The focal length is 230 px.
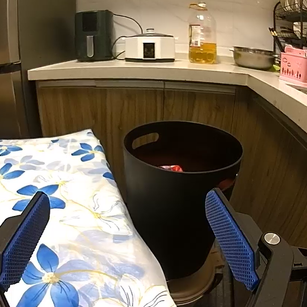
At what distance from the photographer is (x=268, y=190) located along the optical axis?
0.61m

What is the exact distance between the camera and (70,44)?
126.9cm

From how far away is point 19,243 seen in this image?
7.5 centimetres

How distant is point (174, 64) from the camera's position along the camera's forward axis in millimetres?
956

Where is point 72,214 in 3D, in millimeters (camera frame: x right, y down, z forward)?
(-124, 97, 330)

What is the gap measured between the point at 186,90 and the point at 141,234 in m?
0.64

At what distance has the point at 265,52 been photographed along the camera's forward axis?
1.02m

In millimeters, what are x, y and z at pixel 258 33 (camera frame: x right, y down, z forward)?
(702, -747, 1195)

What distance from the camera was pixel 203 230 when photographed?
1.297 ft

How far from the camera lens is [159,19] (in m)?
1.24

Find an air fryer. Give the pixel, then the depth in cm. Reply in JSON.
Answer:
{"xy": [94, 34], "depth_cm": 110.5}

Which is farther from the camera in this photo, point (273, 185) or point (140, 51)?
point (140, 51)

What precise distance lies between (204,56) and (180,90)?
1.238ft

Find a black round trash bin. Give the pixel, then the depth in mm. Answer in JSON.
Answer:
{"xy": [181, 192], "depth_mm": 335}

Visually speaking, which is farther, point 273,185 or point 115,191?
point 273,185

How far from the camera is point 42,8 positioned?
2.961ft

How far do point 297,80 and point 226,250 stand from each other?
84.8 cm

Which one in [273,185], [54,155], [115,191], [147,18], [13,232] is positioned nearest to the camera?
[13,232]

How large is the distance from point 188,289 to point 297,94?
57.7 cm

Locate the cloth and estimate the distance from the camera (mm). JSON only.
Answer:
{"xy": [57, 232], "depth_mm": 289}
